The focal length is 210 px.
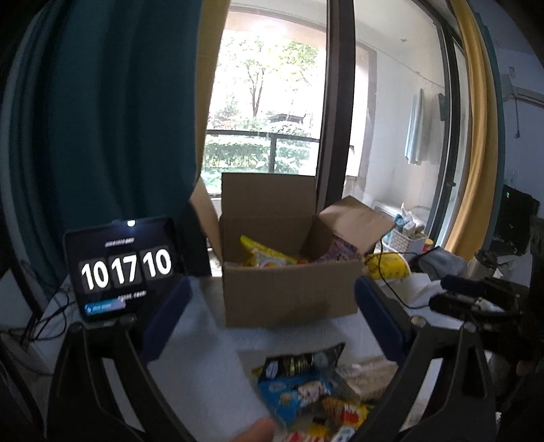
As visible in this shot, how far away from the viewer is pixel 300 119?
6.622ft

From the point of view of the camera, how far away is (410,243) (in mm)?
508

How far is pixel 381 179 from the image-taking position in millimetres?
2288

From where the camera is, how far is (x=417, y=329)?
0.192 feet

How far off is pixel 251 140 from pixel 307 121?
68.0 centimetres

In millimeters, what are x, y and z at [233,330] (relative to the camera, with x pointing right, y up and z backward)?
(-69, -204, -345)

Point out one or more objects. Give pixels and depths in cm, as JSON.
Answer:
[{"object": "yellow snack bag", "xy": [265, 254], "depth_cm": 39.5}, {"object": "clock", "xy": [124, 268], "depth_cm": 31.4}, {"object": "purple pack", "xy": [339, 250], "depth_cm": 46.5}, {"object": "open cardboard box", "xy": [288, 292], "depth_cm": 33.7}]

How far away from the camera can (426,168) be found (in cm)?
158.5

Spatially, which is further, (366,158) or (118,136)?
(366,158)

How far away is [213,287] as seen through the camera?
17.73 inches

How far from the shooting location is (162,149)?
316 mm

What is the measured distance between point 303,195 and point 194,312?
0.410 m

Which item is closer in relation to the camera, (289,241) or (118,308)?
(118,308)

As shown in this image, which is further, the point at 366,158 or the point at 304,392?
the point at 366,158

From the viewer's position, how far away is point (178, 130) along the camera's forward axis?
0.308 m

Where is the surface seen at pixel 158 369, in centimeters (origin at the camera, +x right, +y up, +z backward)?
(-17.6, -23.4, -23.0)

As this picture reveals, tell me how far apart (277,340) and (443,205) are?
114.6 centimetres

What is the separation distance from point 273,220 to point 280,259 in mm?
181
